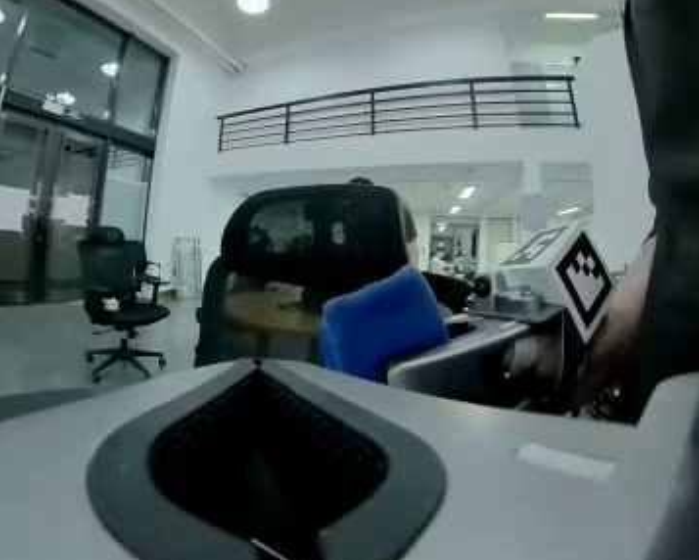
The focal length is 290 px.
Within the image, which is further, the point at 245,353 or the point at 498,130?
the point at 498,130

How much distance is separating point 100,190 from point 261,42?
4.277m

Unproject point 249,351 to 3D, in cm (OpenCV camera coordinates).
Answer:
(-17.2, 13.3, 51.2)

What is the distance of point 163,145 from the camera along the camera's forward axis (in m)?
3.765

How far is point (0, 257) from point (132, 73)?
3506mm

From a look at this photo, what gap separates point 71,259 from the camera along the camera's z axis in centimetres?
277.9

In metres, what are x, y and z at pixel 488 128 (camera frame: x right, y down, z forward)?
(2.064, -1.995, 3.871)

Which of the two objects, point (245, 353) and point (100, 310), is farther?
point (100, 310)

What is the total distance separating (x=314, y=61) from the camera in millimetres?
4320

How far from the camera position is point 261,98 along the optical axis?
15.064ft

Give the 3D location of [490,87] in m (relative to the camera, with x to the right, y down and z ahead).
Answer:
(2.223, -2.615, 3.782)

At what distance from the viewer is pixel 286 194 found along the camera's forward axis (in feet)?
1.613

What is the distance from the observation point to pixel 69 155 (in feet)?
8.015

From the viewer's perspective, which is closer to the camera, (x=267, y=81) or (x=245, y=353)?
(x=245, y=353)

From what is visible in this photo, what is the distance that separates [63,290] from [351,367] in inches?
176.68

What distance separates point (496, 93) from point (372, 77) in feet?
6.169

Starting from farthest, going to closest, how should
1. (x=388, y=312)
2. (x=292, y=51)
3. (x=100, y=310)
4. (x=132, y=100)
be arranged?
(x=292, y=51) > (x=132, y=100) > (x=100, y=310) > (x=388, y=312)

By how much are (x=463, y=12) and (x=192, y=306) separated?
250.45 inches

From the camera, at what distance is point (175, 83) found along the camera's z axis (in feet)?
11.926

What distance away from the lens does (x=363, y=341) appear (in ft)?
0.646

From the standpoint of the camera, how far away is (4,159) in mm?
1644

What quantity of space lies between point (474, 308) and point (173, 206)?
5103 mm

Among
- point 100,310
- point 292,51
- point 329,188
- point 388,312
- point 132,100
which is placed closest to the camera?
point 388,312
